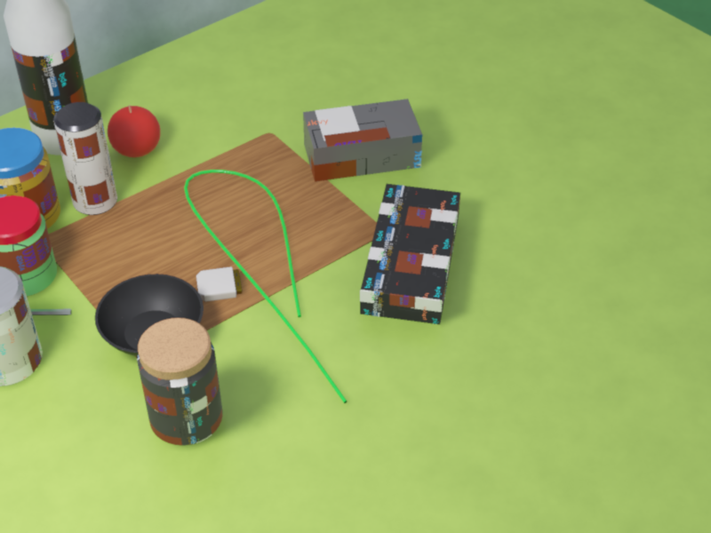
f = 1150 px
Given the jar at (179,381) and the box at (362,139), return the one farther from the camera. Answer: the box
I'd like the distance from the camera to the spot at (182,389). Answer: 1.07 meters
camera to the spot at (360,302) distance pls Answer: 1.25 meters
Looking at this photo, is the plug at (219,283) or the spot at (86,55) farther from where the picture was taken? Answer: the spot at (86,55)
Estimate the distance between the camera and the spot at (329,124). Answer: 1.41 meters
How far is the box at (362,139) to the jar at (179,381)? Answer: 0.45 meters
